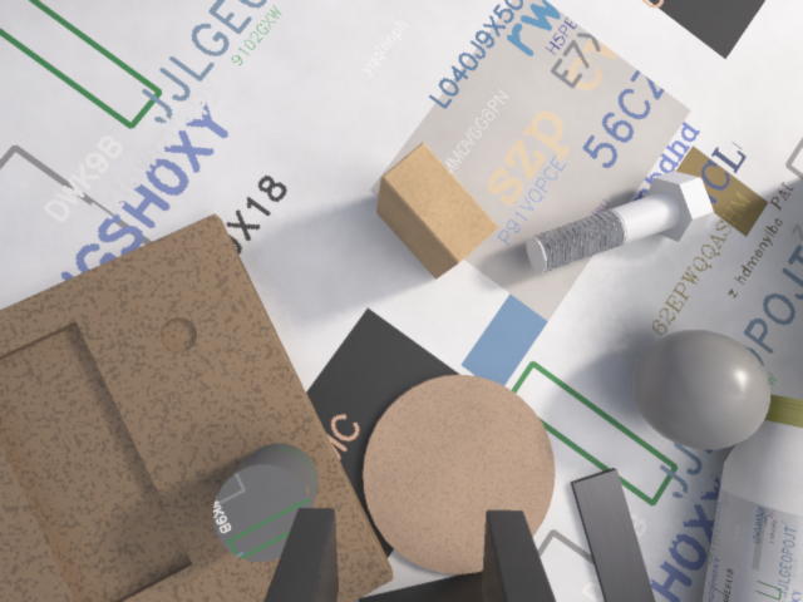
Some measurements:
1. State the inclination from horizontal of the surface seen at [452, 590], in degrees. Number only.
90
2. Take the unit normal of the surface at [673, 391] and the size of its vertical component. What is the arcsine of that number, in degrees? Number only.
35
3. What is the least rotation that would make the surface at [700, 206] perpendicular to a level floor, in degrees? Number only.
90
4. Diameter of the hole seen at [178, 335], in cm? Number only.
1.7
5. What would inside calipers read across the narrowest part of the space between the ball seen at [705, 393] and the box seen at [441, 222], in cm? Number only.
9.8
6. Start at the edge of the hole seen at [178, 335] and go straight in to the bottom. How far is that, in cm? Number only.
0.3
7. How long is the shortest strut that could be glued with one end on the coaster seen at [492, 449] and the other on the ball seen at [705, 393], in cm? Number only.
4.6
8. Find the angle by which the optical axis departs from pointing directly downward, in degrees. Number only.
6
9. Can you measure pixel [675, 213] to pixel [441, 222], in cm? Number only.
13.1
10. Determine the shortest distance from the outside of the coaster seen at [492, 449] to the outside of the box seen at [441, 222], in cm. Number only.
5.0
